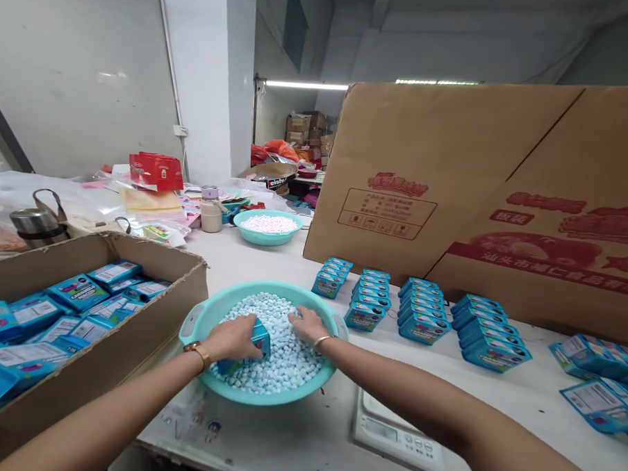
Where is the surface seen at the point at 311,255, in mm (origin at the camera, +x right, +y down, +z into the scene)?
(-13, 107, 863)

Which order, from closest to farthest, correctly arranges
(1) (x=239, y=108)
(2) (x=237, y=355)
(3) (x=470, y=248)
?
1. (2) (x=237, y=355)
2. (3) (x=470, y=248)
3. (1) (x=239, y=108)

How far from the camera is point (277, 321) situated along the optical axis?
0.53m

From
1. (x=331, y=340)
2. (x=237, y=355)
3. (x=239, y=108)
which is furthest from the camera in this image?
(x=239, y=108)

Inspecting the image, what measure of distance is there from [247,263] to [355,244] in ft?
1.91

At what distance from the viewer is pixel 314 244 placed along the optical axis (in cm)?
82.3

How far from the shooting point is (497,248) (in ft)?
2.13

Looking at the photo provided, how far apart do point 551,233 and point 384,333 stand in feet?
1.69

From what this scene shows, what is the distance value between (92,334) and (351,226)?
0.69 m

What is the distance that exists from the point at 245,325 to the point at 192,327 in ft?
0.36

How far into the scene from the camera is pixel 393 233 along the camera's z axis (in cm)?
70.2

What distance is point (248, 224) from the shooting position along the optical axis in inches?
39.07

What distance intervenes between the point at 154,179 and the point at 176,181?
4.07 inches

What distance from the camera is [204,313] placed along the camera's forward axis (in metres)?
0.43

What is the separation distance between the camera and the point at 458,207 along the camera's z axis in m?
0.61

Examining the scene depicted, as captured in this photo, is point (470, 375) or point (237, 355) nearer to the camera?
point (237, 355)

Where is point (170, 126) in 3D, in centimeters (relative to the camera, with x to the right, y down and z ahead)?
(-101.2, -101.8, 140.5)

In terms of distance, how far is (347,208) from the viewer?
703mm

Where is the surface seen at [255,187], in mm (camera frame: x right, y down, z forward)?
(-465, -500, 1650)

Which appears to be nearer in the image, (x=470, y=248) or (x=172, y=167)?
(x=470, y=248)

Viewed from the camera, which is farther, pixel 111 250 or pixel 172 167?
pixel 172 167

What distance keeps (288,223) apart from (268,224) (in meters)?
0.10

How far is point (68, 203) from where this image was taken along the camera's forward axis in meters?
0.61
